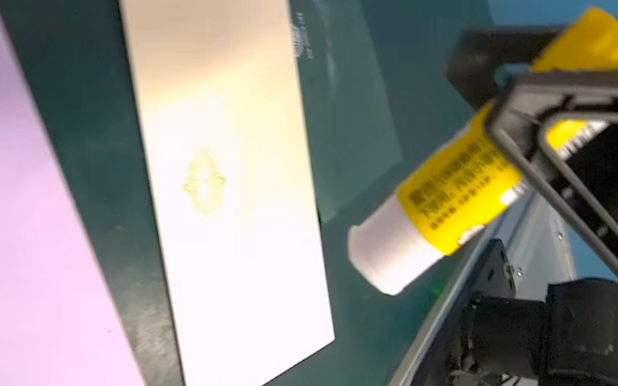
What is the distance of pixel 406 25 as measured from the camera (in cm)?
40.4

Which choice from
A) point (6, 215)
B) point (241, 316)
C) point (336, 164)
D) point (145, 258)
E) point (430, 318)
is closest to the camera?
point (6, 215)

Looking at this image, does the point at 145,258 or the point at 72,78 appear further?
the point at 145,258

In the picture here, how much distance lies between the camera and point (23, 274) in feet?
0.646

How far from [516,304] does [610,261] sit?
1.007 ft

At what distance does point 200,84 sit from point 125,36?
0.141ft

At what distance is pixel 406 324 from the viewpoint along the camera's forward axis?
39.0 cm

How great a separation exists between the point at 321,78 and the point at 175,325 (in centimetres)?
16.9

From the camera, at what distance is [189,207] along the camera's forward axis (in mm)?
250

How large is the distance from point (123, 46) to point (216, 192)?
81 mm

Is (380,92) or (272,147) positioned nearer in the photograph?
(272,147)

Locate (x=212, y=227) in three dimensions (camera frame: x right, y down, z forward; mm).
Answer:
(-50, 16, 260)

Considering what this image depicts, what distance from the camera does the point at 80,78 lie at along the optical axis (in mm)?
213

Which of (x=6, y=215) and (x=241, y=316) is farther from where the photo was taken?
(x=241, y=316)

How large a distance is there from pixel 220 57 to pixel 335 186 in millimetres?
113

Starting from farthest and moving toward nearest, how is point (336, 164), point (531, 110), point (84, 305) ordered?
point (336, 164), point (84, 305), point (531, 110)

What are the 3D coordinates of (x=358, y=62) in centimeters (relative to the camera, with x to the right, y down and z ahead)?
(3.6, -8.8, 35.4)

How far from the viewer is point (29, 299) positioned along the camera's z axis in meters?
0.198

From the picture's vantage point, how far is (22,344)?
19.6 centimetres

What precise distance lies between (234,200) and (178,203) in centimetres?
3.4

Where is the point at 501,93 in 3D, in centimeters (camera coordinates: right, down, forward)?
(5.2, -2.5, 13.2)

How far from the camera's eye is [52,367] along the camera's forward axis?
20.4cm

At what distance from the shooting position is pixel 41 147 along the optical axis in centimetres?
20.1
